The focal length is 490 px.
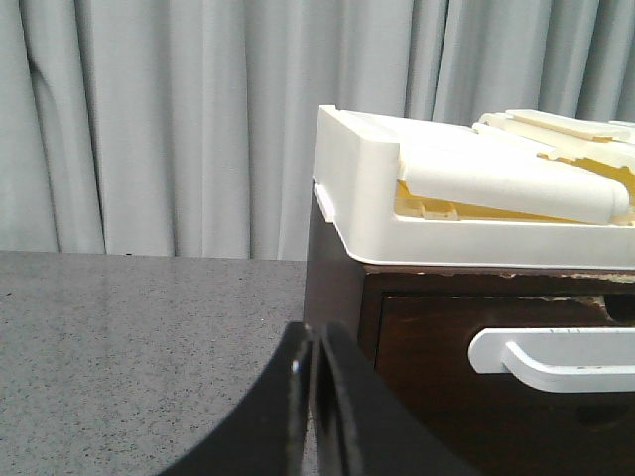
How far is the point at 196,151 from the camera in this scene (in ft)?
2.498

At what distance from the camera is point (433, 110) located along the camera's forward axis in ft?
2.537

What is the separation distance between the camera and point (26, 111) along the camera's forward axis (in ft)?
2.353

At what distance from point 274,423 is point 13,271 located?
0.783 meters

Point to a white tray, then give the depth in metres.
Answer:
[368,187], 0.275 metres

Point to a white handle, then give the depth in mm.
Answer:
(555, 362), 294 mm

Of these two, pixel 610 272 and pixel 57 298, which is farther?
pixel 57 298

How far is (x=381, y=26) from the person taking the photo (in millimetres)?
715

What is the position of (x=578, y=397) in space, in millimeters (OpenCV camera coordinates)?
(167, 116, 315)

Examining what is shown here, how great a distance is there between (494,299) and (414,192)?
0.081m

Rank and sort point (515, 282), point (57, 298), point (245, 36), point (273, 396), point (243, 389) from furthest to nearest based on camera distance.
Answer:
1. point (245, 36)
2. point (57, 298)
3. point (243, 389)
4. point (515, 282)
5. point (273, 396)

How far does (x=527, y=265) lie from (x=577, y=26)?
2.008 feet

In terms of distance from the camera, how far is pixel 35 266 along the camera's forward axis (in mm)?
734

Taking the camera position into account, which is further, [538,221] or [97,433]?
[97,433]

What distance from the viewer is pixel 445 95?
2.472ft

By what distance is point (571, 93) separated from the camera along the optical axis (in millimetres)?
776

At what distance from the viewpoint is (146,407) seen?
461 millimetres

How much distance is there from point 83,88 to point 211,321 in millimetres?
397

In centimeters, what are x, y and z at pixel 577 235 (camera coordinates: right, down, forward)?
(15.3, 1.2, 29.0)
